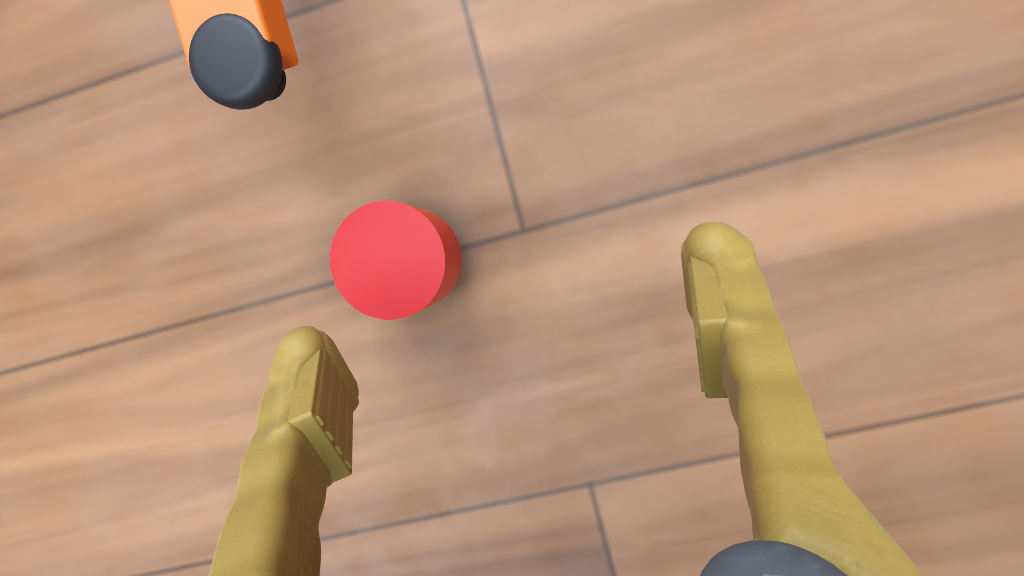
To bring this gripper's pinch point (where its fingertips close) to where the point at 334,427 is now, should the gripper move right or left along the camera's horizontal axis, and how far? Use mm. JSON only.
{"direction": "left", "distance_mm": 42}

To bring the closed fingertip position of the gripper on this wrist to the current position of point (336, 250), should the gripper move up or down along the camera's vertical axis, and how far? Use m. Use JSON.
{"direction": "up", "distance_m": 0.022}

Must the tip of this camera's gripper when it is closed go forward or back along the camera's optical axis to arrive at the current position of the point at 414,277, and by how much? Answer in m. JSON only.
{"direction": "forward", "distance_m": 0.034}

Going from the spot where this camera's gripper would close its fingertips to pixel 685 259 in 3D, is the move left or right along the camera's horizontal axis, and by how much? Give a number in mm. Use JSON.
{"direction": "right", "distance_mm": 46}

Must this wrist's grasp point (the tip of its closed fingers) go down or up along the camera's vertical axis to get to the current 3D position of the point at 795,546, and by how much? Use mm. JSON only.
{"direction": "down", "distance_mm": 21}

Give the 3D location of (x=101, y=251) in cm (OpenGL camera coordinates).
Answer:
(-20.1, 1.8, -22.4)

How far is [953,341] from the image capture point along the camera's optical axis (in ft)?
0.626

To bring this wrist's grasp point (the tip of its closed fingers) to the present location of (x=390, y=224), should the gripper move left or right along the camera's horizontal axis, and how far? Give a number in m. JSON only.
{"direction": "left", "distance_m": 0.043}

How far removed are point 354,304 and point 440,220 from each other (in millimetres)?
48

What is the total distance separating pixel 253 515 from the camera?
8.2cm

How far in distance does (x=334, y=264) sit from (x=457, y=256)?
4.7 centimetres

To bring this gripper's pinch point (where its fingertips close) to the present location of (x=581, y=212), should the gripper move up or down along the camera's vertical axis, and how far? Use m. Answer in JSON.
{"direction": "up", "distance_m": 0.041}

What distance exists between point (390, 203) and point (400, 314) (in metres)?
0.041

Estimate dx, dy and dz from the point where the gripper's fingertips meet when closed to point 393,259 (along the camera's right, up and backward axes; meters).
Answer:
(-0.042, 0.019, -0.034)

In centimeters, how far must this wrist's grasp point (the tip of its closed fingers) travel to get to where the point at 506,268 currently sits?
7.2

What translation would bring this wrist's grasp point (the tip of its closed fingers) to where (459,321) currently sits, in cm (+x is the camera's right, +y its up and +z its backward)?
(-2.3, -0.7, -7.5)

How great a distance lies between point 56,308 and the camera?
0.229m

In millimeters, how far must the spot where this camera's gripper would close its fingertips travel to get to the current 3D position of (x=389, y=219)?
64

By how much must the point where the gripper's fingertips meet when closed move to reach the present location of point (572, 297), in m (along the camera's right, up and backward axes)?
(0.028, 0.004, -0.069)

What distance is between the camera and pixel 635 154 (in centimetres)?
19.6
